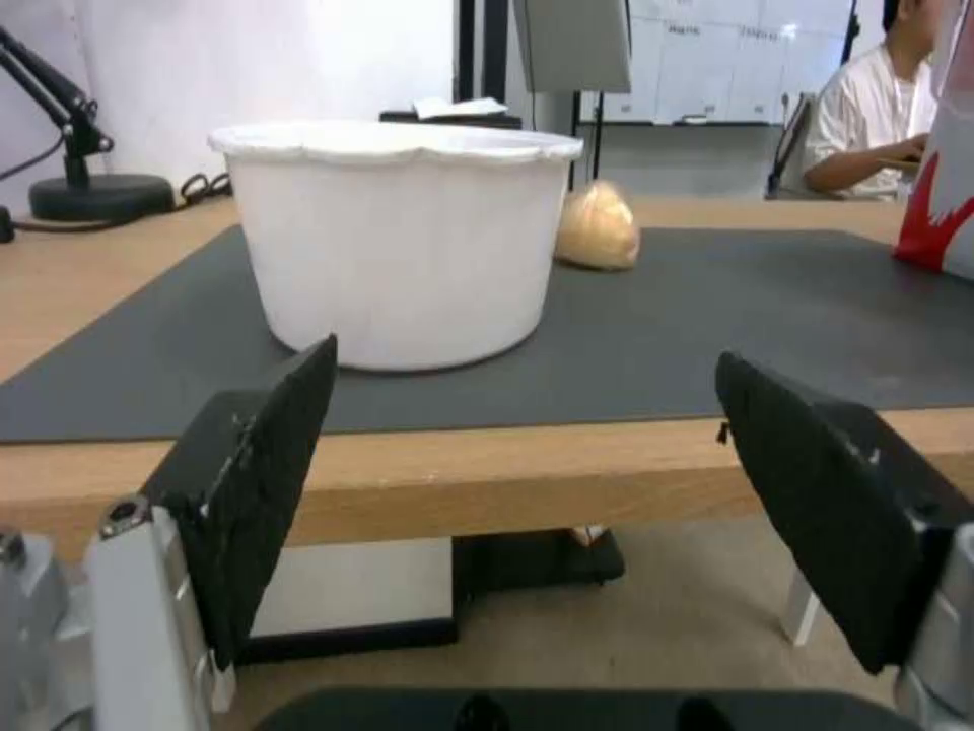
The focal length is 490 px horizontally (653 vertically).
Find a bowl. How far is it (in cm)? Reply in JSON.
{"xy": [397, 245], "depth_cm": 26.7}
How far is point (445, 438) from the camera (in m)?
0.26
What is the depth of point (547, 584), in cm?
123.4
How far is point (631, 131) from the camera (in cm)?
294.2
